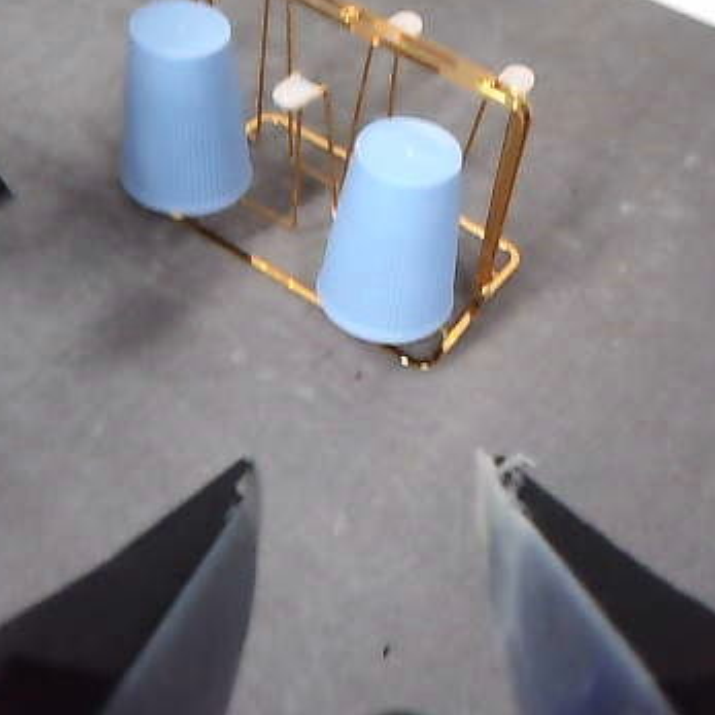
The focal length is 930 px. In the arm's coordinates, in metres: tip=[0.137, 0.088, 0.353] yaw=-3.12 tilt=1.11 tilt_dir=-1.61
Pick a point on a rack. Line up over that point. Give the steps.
Rack: pixel (505, 161)
Going straight down, the gripper lands: below the image
Gap right in the image ≈ 0.090 m
Gap up in the image ≈ 0.322 m
Image right, in the arm's axes = (cos(yaw), sin(yaw)) = (cos(-3.12), sin(-3.12)) = (-1.000, -0.022)
Image up, in the arm's axes = (-sin(yaw), cos(yaw)) = (0.022, -1.000)
Move = gap right * image right + gap up * image up = 0.090 * (-1.000, -0.022) + 0.322 * (0.022, -1.000) = (-0.083, -0.324) m
Target = tip + move = (0.137, 0.088) + (-0.083, -0.324) = (0.054, -0.236) m
Length of the move = sqrt((-0.083)^2 + (-0.324)^2) = 0.334 m
Already lined up (within 0.02 m)? 0.334 >= 0.02, so no
